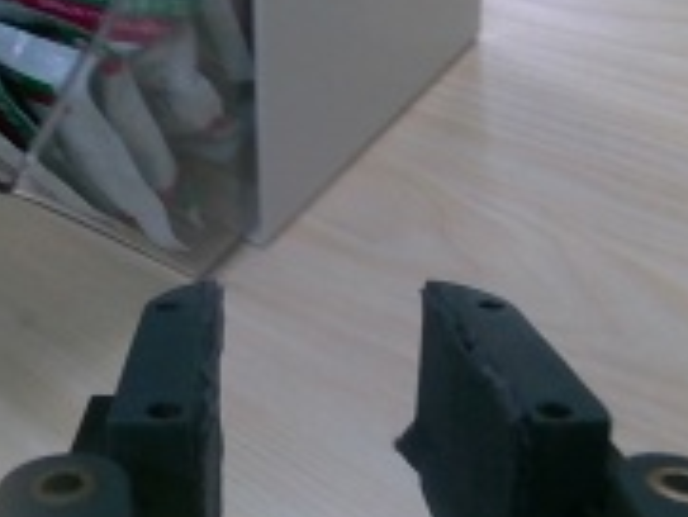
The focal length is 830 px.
Compute the depth of the spot at x=412, y=93 in camera coordinates.
(a) 7.7 inches (b) 11.6 inches
Answer: b
Compute the depth of the spot at x=541, y=264 in camera coordinates.
(a) 9.6 inches (b) 3.1 inches (c) 17.0 inches (d) 5.4 inches
Answer: a
Compute the depth of the spot at x=579, y=302 in camera coordinates.
(a) 25.8 inches (b) 9.2 inches (c) 15.4 inches
Answer: b
Compute the depth of the spot at x=43, y=161 in camera coordinates.
(a) 10.7 inches (b) 4.6 inches (c) 16.4 inches (d) 7.0 inches
Answer: d
Compute the depth of the spot at x=427, y=271 in camera coordinates.
(a) 20.1 inches (b) 4.7 inches (c) 2.3 inches (d) 9.7 inches
Answer: d
Compute the depth of the spot at x=336, y=480 in camera coordinates.
(a) 8.1 inches (b) 4.0 inches
Answer: a
From the camera, how far is the spot at x=431, y=150?
(a) 5.1 inches (b) 11.1 inches
Answer: b
